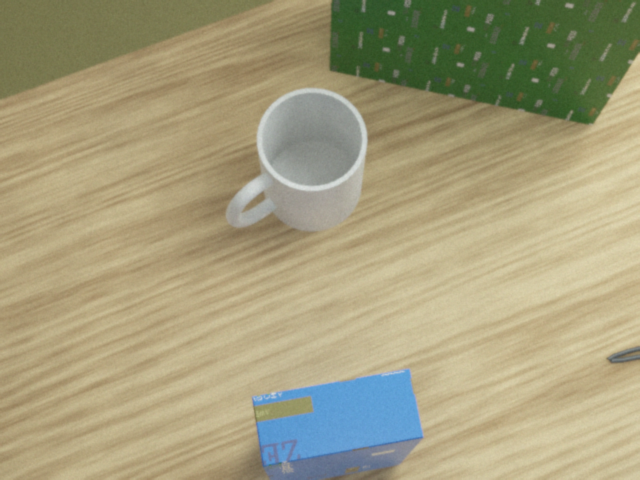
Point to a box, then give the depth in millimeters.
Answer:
(338,427), 581 millimeters

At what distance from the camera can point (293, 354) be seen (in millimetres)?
769

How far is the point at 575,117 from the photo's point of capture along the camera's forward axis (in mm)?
812

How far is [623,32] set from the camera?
26.82 inches

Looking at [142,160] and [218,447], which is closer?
[218,447]

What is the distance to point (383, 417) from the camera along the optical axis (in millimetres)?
583

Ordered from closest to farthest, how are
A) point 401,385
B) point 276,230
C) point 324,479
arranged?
point 401,385 → point 324,479 → point 276,230

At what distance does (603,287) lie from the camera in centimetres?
78.4

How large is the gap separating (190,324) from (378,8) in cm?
25.8

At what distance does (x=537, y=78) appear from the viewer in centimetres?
76.6

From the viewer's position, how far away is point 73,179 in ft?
2.644

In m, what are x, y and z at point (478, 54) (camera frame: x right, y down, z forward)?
(0.110, -0.129, 0.752)

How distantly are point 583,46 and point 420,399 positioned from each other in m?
0.265

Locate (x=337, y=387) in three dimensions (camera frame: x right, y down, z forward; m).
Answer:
(0.010, 0.080, 0.587)

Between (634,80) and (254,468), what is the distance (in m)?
0.410

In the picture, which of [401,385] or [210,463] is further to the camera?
[210,463]

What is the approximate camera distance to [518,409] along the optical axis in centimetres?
75.9

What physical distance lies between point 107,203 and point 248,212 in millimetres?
112
